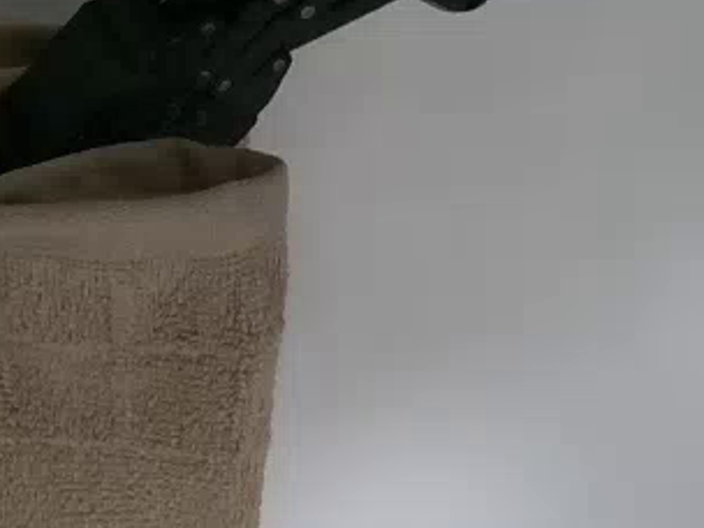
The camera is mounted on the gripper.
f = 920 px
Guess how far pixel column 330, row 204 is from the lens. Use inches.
approximately 12.8in

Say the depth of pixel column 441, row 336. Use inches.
approximately 14.4in

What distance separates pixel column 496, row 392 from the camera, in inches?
approximately 15.2in

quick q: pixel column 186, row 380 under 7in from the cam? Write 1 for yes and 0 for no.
0

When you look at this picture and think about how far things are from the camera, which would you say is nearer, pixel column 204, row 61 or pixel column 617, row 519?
pixel column 204, row 61

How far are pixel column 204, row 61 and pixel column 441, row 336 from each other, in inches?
approximately 7.4in

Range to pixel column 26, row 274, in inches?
approximately 8.8in

